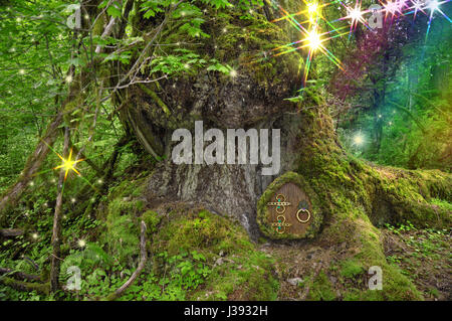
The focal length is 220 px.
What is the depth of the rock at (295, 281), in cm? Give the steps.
Endpoints: (287, 282), (303, 280)
True size ~ 21.3 cm
Apparent size = sqrt((303 - 287)**2 + (282 - 280)**2) = 16 px
Distance from the camera = focal length * true size / apparent size = 220 * 21.3 / 16 = 292.9 cm
